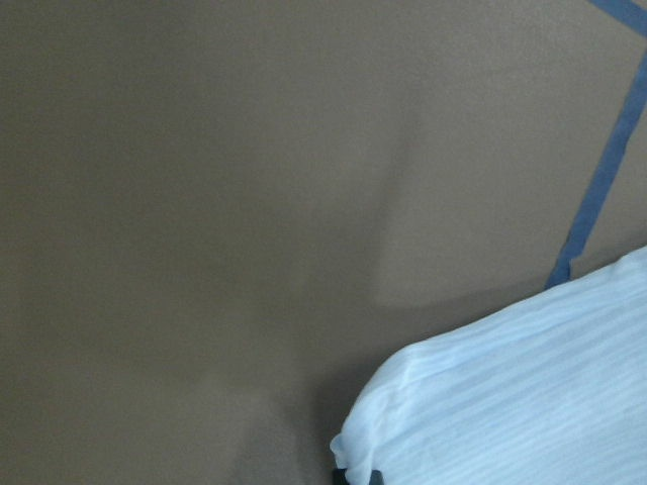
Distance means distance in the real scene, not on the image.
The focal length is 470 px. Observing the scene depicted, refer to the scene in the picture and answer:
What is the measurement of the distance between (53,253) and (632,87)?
8.96 inches

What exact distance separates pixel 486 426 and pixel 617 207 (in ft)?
0.343

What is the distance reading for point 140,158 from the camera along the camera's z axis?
0.524 feet

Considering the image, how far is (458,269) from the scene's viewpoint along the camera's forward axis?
183mm

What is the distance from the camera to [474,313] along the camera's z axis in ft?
0.609

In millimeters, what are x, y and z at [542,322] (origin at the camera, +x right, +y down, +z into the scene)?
(89, 31, 191)

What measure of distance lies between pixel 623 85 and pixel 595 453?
155 millimetres

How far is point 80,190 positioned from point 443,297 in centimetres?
13.6

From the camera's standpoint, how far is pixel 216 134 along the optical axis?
164 mm

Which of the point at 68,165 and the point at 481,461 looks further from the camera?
the point at 481,461

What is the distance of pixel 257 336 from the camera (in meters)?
0.170

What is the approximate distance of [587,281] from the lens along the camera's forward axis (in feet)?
0.635

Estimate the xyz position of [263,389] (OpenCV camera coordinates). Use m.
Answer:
(-0.022, 0.053, 0.172)

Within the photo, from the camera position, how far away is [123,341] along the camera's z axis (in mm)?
163

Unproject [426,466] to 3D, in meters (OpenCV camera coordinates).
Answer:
(0.040, 0.086, 0.184)

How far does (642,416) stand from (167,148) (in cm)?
22.5

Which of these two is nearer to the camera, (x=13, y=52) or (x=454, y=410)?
(x=13, y=52)

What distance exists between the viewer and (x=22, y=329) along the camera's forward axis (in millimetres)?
157

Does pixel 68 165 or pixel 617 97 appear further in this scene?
pixel 617 97

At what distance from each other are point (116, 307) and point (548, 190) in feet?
0.553

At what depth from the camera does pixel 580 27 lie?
0.183 metres
